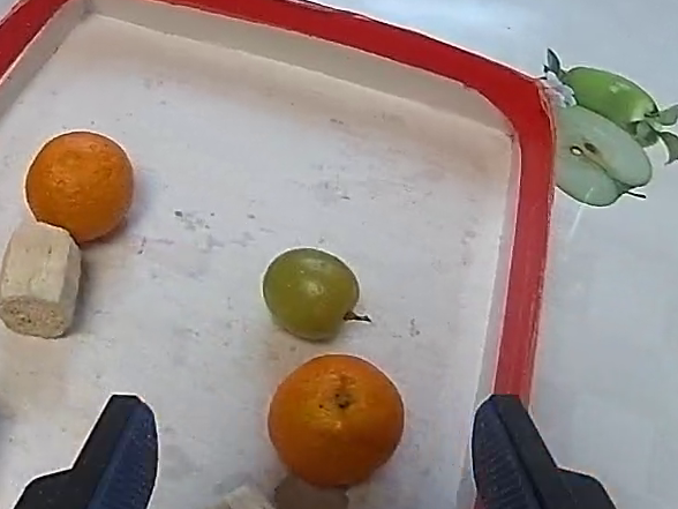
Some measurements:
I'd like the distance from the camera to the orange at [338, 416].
about 0.174 m
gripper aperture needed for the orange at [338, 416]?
about 0.035 m
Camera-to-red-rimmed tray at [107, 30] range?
about 0.287 m
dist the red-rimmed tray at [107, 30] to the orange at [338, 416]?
about 0.197 m
